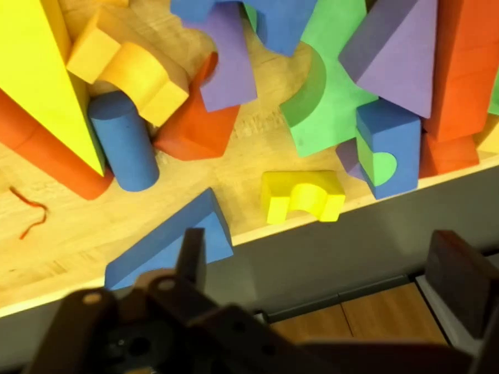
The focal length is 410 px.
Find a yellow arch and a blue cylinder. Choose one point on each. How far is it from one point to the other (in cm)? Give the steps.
Yellow arch: at (304, 190), depth ≈ 40.2 cm
Blue cylinder: at (126, 147), depth ≈ 30.4 cm
Gap in the image plane ≈ 15.1 cm
Depth gap = 40.2 - 30.4 = 9.8 cm
Straight-line distance = √(gap in the image plane² + depth gap²) = √(15.1² + 9.8²) = 18.0 cm
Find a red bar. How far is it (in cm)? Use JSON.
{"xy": [469, 72], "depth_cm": 27.3}
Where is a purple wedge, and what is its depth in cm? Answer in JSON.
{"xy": [397, 72], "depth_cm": 26.6}
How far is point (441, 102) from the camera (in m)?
0.29
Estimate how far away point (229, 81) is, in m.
0.26
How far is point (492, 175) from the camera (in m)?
1.89
